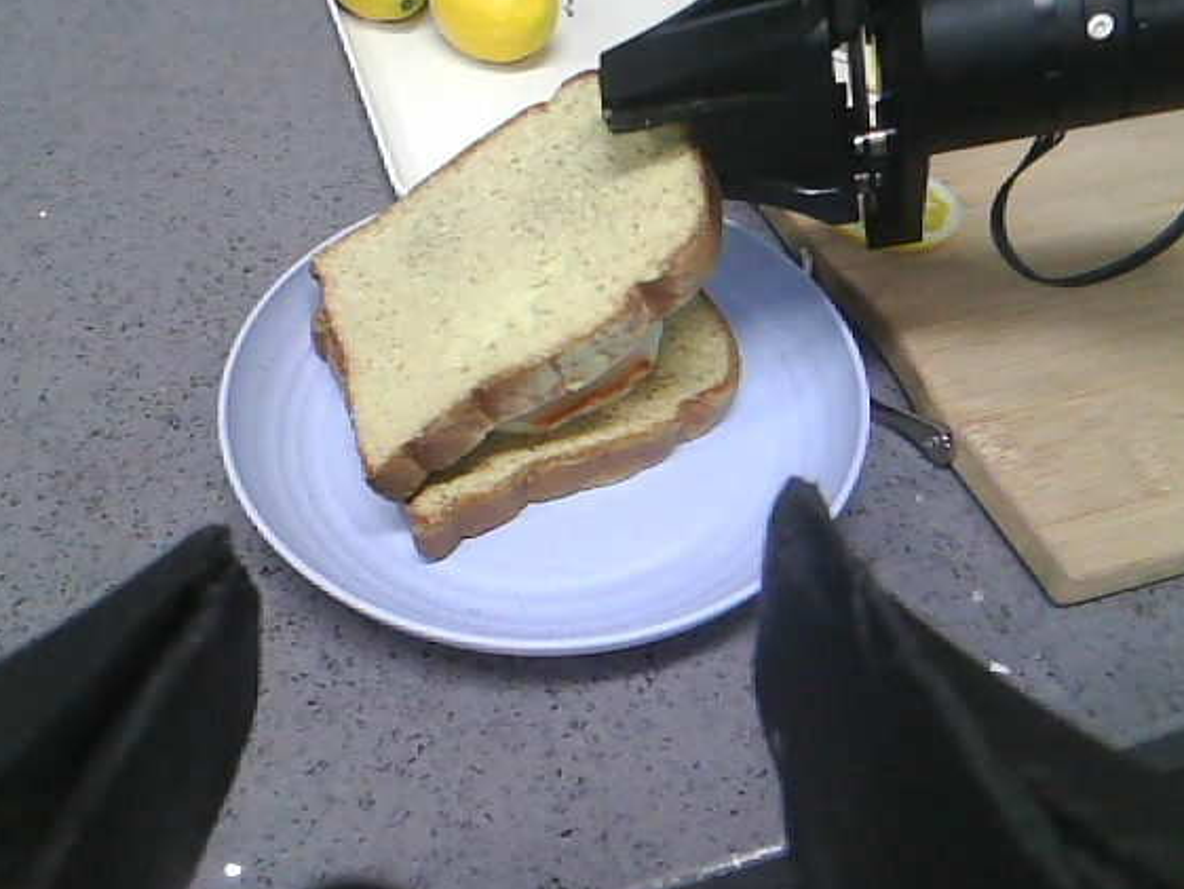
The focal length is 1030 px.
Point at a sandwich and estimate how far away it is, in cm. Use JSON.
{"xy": [497, 307], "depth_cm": 32.7}
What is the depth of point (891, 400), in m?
0.389
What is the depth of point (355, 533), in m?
0.347
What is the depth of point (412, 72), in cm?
56.9
